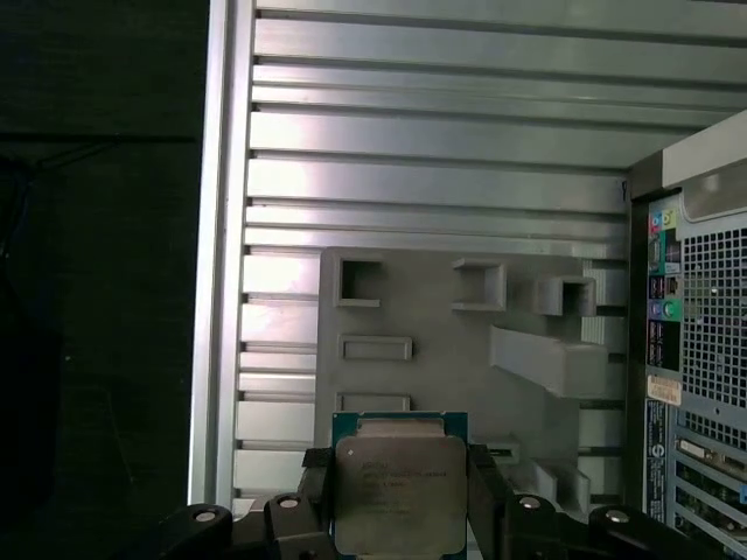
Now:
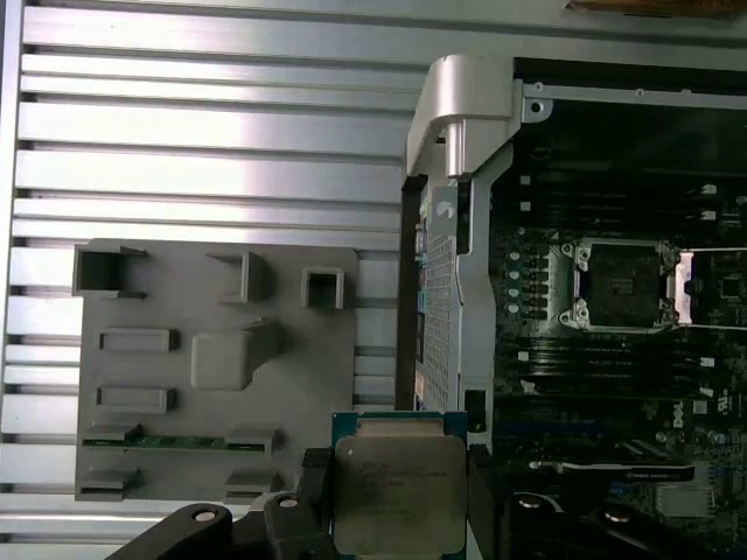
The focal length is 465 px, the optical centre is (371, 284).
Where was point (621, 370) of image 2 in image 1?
out of view
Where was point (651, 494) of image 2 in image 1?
out of view
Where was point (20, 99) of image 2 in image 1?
[251, 109]
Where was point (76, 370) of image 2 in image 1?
[311, 377]
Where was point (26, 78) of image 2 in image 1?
[256, 89]
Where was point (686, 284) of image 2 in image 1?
out of view
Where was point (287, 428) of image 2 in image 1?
[518, 434]
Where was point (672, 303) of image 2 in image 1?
out of view
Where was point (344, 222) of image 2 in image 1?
[567, 232]
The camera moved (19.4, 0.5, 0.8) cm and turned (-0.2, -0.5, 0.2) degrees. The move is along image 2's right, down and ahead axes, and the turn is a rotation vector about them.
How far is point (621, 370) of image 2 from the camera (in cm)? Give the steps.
Same point in image 1: out of view, so can't triangulate
Estimated depth ≈ 36.8 cm
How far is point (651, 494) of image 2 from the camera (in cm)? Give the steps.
Same point in image 1: out of view, so can't triangulate
Estimated depth ≈ 36.9 cm
